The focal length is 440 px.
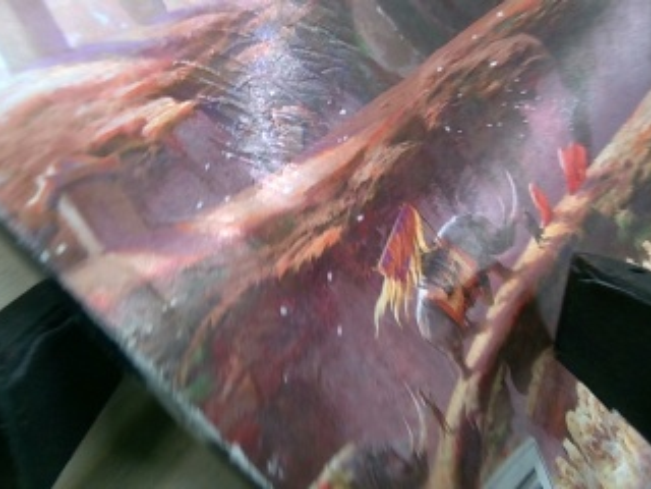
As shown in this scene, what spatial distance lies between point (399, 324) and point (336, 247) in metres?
0.019

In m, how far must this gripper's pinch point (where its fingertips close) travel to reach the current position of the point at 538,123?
0.069

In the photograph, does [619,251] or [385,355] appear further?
[619,251]

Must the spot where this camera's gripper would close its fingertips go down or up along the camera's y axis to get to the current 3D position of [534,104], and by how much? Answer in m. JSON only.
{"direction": "up", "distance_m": 0.047}

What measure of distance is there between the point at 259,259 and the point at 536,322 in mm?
59

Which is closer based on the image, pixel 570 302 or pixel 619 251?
pixel 570 302

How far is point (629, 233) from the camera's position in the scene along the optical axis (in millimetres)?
114

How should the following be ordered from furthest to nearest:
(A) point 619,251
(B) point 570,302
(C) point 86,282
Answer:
(A) point 619,251 → (B) point 570,302 → (C) point 86,282

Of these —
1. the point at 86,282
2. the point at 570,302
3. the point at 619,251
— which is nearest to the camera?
the point at 86,282

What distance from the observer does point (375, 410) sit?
0.077 meters

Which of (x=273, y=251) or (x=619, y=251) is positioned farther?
(x=619, y=251)

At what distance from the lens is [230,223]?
7.8 cm

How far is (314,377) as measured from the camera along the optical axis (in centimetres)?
7.5

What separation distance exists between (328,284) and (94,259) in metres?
0.039

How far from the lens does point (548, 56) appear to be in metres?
0.124

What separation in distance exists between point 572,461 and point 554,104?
0.093 m

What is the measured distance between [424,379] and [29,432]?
6.3 centimetres

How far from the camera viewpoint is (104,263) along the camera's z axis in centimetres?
6.9

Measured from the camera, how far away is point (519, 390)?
8.9 centimetres

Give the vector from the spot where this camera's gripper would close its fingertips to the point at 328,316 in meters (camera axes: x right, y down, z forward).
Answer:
(-0.005, 0.005, -0.035)

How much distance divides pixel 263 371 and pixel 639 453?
0.083 metres

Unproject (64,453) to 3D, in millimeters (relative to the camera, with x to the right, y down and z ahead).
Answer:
(-40, 32, 66)

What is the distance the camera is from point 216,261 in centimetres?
7.5

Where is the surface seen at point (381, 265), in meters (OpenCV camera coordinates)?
(0.011, 0.004, 0.085)

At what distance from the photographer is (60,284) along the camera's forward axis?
0.068 metres

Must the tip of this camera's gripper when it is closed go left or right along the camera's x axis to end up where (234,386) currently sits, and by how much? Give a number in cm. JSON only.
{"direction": "left", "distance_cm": 2.0}

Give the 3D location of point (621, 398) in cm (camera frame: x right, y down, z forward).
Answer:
(5.3, 2.7, 8.0)
